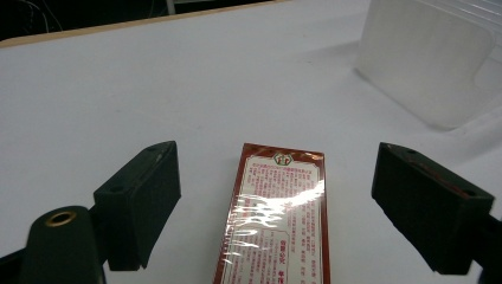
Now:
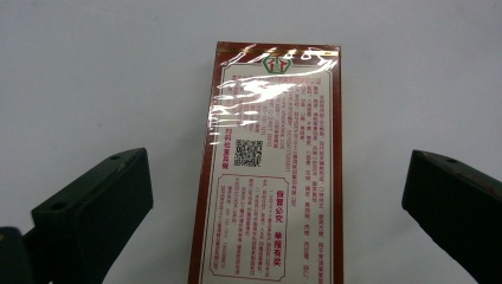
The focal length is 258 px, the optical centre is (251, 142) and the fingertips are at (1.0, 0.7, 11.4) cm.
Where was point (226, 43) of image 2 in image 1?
[250, 144]
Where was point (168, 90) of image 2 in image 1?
[202, 173]
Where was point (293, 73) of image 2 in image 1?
[293, 166]
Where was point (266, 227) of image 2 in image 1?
[272, 266]
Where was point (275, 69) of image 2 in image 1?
[281, 162]
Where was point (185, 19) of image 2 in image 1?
[220, 129]
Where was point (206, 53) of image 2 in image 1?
[232, 152]
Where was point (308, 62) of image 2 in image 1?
[303, 159]
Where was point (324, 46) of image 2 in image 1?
[314, 152]
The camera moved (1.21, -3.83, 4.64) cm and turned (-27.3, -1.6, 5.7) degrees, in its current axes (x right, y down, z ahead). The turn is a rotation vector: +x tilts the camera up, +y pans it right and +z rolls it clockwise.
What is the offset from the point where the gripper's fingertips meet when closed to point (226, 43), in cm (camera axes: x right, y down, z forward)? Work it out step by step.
Same point in image 1: (250, 144)
Lens distortion: small
Without the rotation = (250, 144) rotated by (27.3, 1.6, -5.7) degrees = (251, 11)
Shift in y = 11 − 43 = -32 px
Pixels from centre = 11 − 142 = -131 px
Depth = (focal length × move down − pixels from centre × move ahead) / shift = (258 × (-3.83) − (-131) × 4.64) / (-32) = (-988.14 − (-607.84)) / (-32) = -380.3 / (-32) = 11.9 cm
Right of the camera = (x − centre x) × depth / focal length = (226 − 251) × 11.9 / 258 = -1.2 cm
Down from the camera = (y − centre y) × depth / focal length = (43 − 142) × 11.9 / 258 = -4.6 cm
Offset = (right, down, depth) − fingertips = (-1.2, -4.6, 11.9) − (1.0, 0.7, 11.4) = (-2.2, -5.3, 0.5) cm
Would the fingertips close on that exact spot? no
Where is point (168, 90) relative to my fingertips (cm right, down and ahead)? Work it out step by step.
Same point in image 1: (202, 173)
Lens distortion: small
Without the rotation = (202, 173) rotated by (27.3, 1.6, -5.7) degrees = (204, 51)
Shift in y = 51 − 90 = -39 px
Pixels from centre = 51 − 142 = -91 px
Depth = (focal length × move down − pixels from centre × move ahead) / shift = (258 × (-3.83) − (-91) × 4.64) / (-39) = (-988.14 − (-422.24)) / (-39) = -565.9 / (-39) = 14.5 cm
Right of the camera = (x − centre x) × depth / focal length = (168 − 251) × 14.5 / 258 = -4.7 cm
Down from the camera = (y − centre y) × depth / focal length = (90 − 142) × 14.5 / 258 = -2.9 cm
Offset = (right, down, depth) − fingertips = (-4.7, -2.9, 14.5) − (1.0, 0.7, 11.4) = (-5.7, -3.6, 3.1) cm
Would the fingertips close on that exact spot? no
